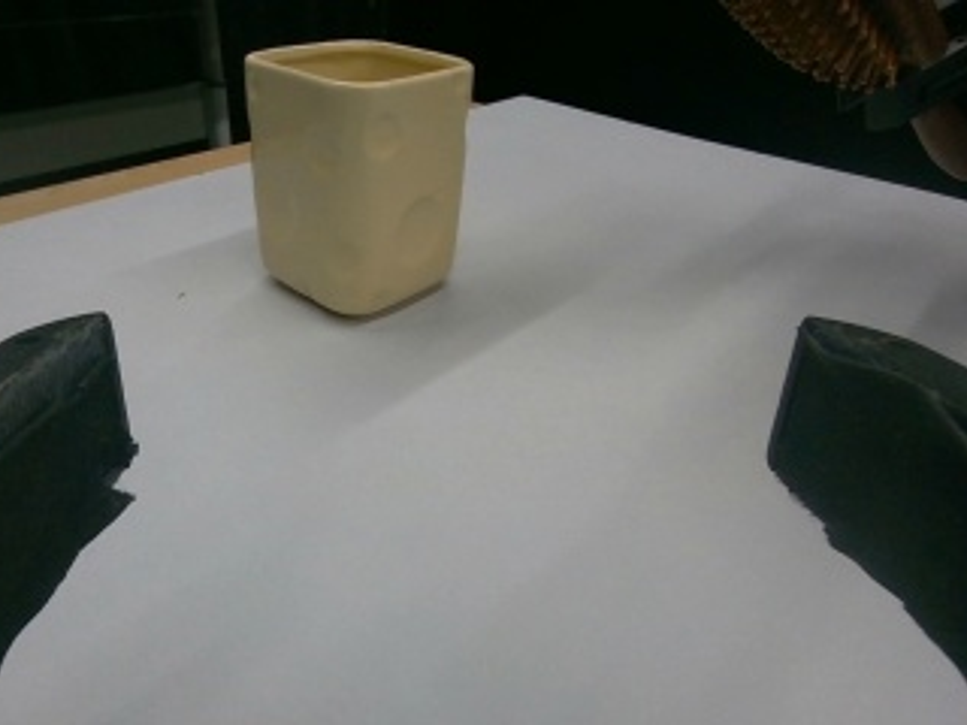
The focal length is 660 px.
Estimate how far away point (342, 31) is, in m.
2.068
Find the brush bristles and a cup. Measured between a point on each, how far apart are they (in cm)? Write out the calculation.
Brush bristles: at (820, 37), depth ≈ 25.1 cm
Cup: at (361, 173), depth ≈ 27.0 cm
Difference in the image plane ≈ 18.5 cm
Depth difference = 27.0 - 25.1 = 1.9 cm
Distance = √(difference in the image plane² + depth difference²) = √(18.5² + 1.9²) = 18.6 cm
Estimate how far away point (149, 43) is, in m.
1.861
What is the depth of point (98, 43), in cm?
179.2
